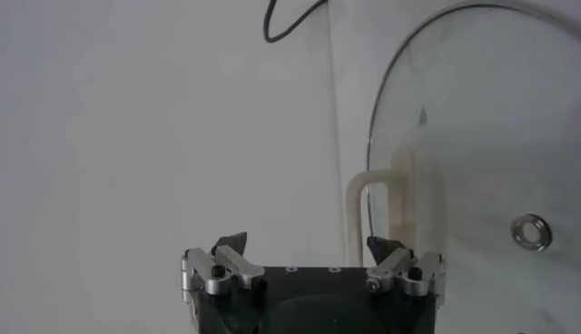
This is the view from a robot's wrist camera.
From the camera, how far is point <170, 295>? 481 mm
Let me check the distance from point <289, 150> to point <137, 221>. 263 mm
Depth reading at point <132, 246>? 467 mm
